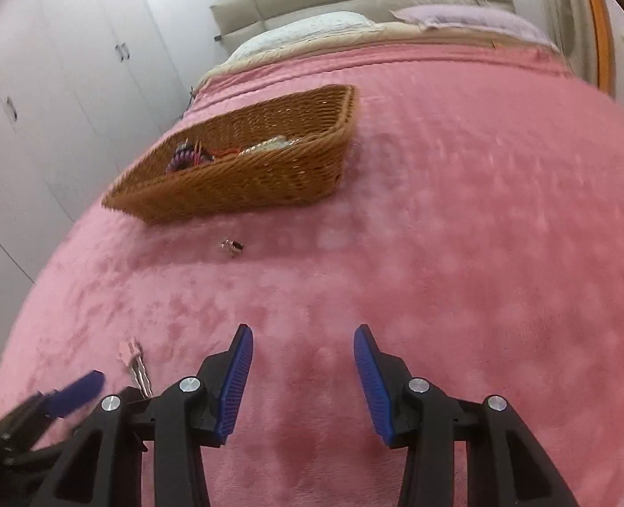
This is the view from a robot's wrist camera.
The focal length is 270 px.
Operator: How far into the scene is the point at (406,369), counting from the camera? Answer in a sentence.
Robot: From where the picture was taken, the point at (406,369) is about 84 millimeters away.
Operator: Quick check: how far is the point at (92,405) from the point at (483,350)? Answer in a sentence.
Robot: The point at (483,350) lies at a distance from the point at (92,405) of about 262 millimeters.
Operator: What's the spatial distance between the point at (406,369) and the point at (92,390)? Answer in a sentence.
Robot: The distance separating the point at (406,369) and the point at (92,390) is roughly 213 millimeters.
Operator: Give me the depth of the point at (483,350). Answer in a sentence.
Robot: The camera's distance to the point at (483,350) comes out to 109 millimeters.
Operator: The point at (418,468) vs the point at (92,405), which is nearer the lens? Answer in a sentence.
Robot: Depth-wise, of the point at (418,468) and the point at (92,405), the nearer is the point at (418,468).
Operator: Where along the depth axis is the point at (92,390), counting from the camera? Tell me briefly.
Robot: The depth of the point at (92,390) is 137 millimeters.
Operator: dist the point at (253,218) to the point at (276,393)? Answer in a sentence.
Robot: The segment joining the point at (253,218) and the point at (276,393) has a length of 153 millimeters.
